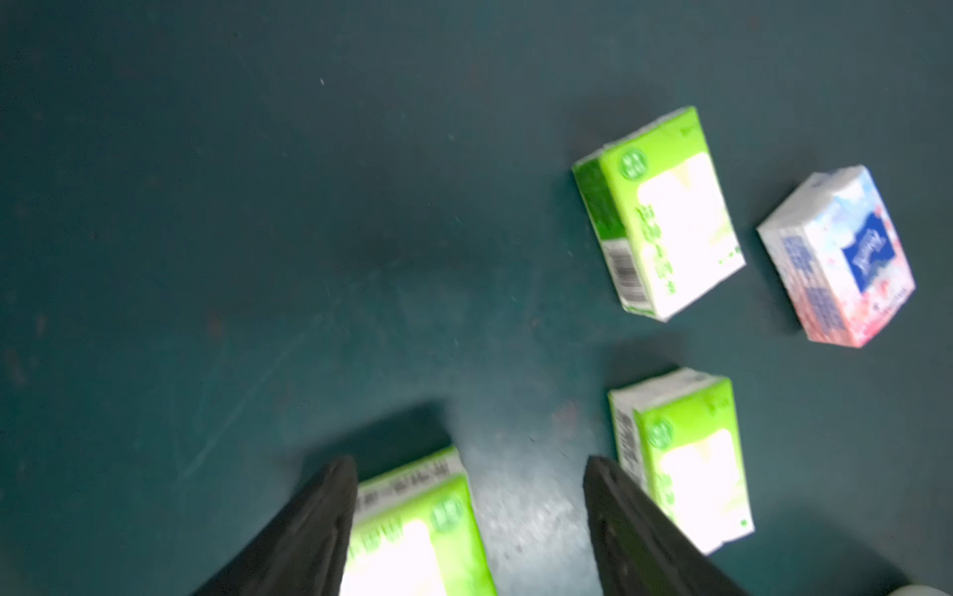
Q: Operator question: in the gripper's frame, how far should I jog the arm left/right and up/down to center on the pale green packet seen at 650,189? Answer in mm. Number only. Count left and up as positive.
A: (-74, 60)
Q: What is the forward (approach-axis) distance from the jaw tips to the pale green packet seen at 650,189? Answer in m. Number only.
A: 0.079
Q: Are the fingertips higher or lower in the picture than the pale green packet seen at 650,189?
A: lower
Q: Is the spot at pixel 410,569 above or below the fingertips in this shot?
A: below
